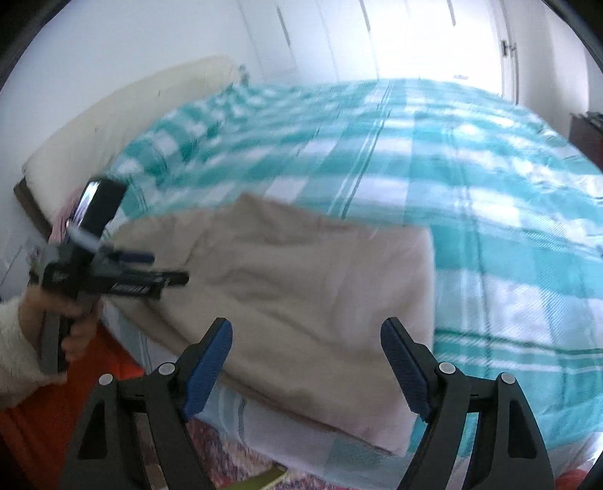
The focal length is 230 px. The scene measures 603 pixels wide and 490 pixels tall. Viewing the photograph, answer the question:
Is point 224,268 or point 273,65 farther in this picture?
point 273,65

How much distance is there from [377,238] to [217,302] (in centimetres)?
16.9

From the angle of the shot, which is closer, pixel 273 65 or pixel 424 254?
pixel 424 254

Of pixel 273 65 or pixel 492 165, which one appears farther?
pixel 273 65

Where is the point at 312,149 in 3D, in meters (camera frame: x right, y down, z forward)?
(0.024, -0.211, 0.491)

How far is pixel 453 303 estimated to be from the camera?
0.552 ft

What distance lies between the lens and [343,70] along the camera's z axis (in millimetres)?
1719

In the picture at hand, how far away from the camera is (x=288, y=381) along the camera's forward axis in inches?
5.20

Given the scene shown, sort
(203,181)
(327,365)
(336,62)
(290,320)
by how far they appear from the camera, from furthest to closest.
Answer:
(336,62) > (203,181) > (290,320) > (327,365)

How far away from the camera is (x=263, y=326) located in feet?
0.587

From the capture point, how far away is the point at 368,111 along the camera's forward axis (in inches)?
25.03

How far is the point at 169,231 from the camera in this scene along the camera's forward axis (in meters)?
0.368

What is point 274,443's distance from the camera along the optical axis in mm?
130

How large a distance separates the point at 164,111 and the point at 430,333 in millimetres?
1441

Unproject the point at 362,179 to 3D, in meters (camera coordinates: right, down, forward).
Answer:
(0.094, -0.103, 0.349)

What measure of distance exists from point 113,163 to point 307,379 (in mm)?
890

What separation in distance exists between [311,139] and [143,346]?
0.539 meters

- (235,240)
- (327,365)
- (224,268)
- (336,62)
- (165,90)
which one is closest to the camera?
(327,365)

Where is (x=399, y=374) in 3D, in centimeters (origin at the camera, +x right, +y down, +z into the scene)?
(4.1, 5.3, 8.1)

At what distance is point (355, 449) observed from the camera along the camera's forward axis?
107mm

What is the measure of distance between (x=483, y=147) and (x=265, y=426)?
22.75 inches

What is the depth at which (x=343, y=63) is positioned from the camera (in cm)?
166.4
